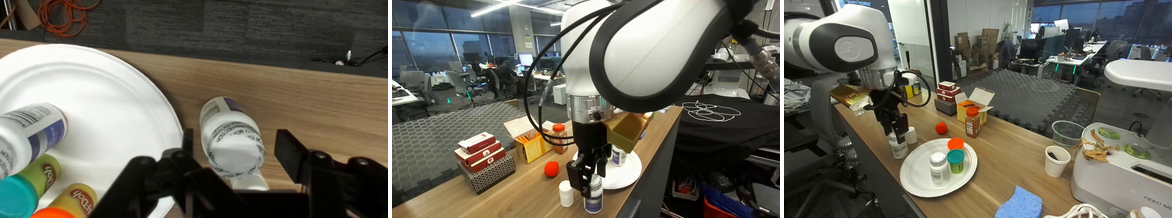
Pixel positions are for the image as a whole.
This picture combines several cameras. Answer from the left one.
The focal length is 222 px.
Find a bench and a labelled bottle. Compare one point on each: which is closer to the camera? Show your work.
Bench: pixel (318, 100), depth ≈ 22.9 cm
Labelled bottle: pixel (36, 130), depth ≈ 18.5 cm
Depths: 18.5 < 22.9
Closer: labelled bottle
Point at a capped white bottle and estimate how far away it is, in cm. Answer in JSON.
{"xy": [233, 145], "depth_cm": 15.1}
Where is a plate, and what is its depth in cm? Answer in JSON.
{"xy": [118, 109], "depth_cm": 22.5}
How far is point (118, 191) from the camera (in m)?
0.093
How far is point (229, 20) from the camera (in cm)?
120.9
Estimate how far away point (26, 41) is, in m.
0.211
